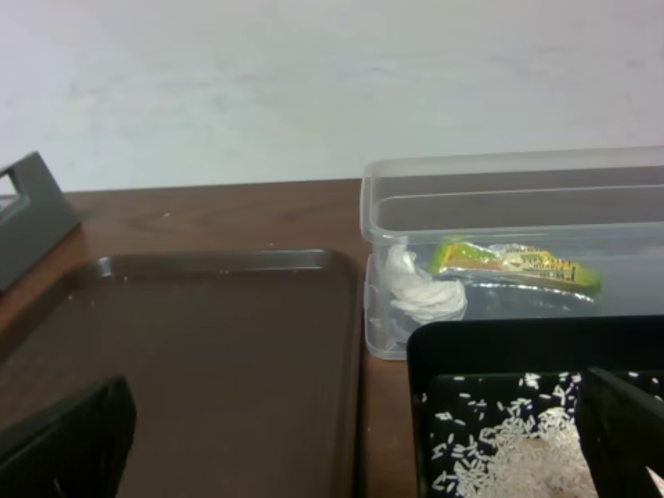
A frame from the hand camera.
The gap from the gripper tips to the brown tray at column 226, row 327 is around 29.5 centimeters.
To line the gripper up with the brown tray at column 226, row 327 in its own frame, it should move 10.0 centimeters left and 14.3 centimeters down.
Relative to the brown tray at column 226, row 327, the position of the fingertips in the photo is lower.
